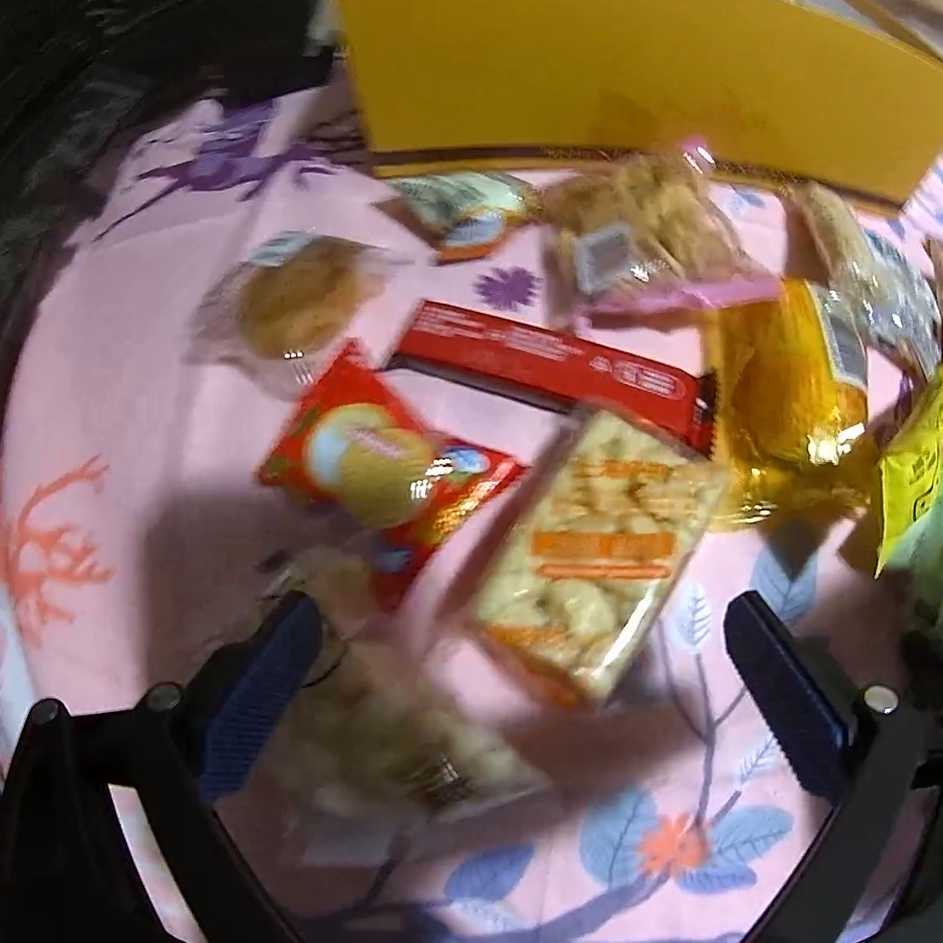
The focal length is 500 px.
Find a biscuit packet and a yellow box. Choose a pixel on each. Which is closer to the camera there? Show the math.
Biscuit packet: at (586, 564), depth ≈ 13.1 cm
Yellow box: at (501, 54), depth ≈ 16.3 cm
Compare the depths: 13.1 < 16.3
Answer: biscuit packet
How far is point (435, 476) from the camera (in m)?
0.151
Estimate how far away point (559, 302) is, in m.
0.198
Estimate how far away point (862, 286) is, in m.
0.159
